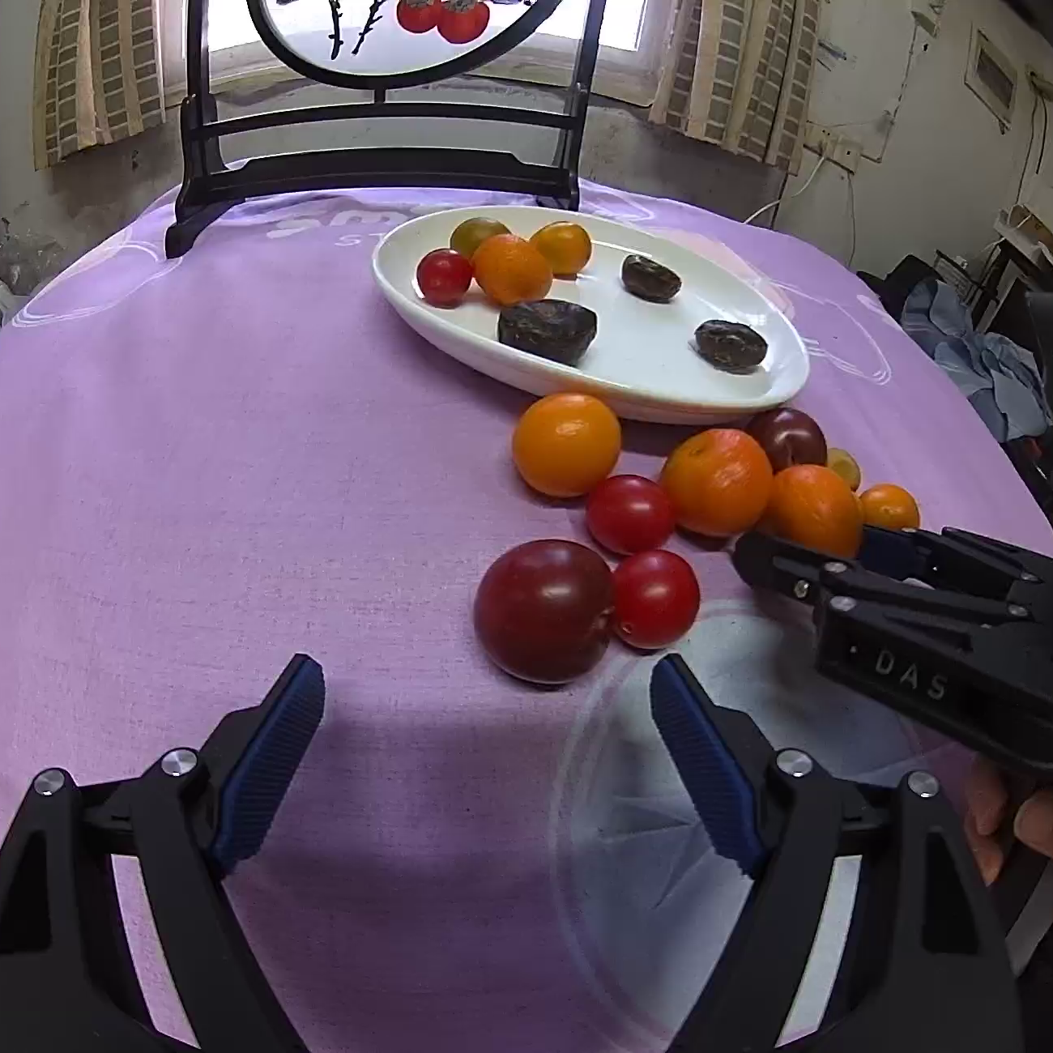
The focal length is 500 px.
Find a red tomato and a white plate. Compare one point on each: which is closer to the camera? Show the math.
Red tomato: at (630, 509), depth: about 15.6 cm
White plate: at (644, 364), depth: about 24.3 cm
Depths: 15.6 < 24.3
Closer: red tomato
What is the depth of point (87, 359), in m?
0.21
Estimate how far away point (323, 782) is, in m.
0.12
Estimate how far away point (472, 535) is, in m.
0.17
